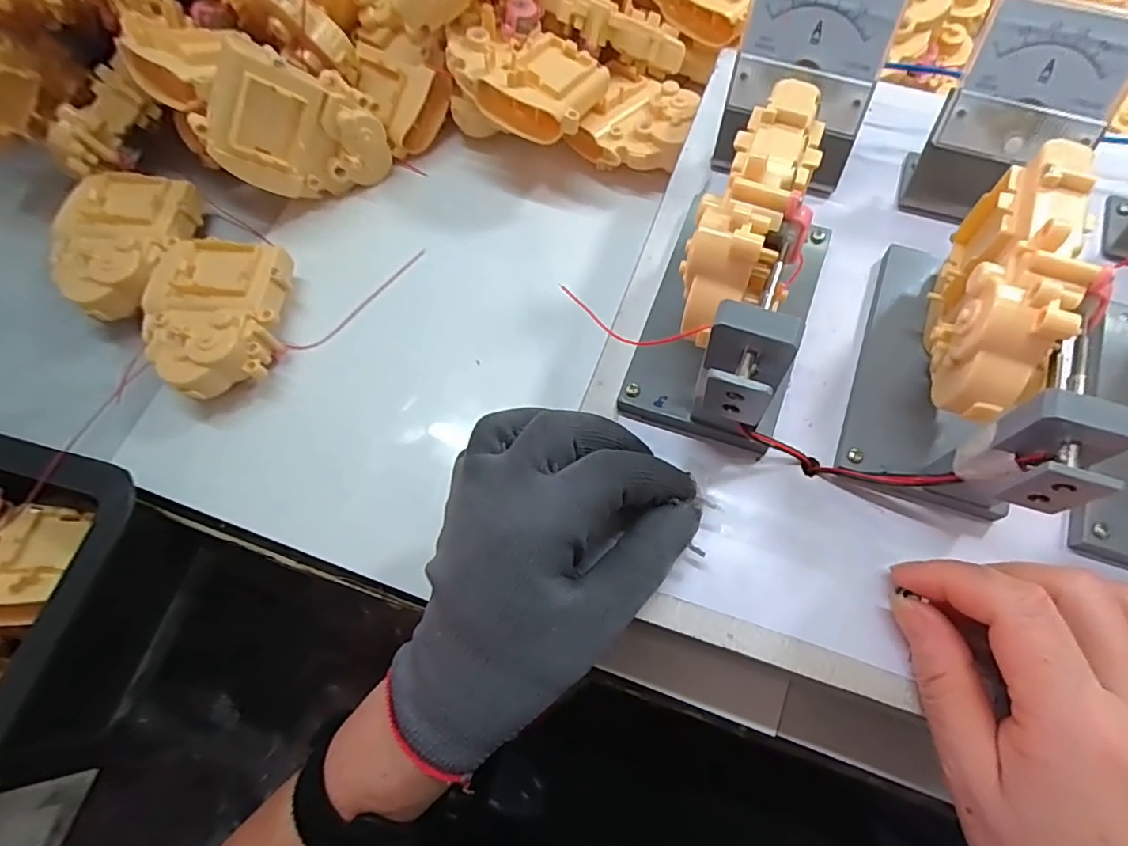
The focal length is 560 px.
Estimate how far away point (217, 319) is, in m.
0.304
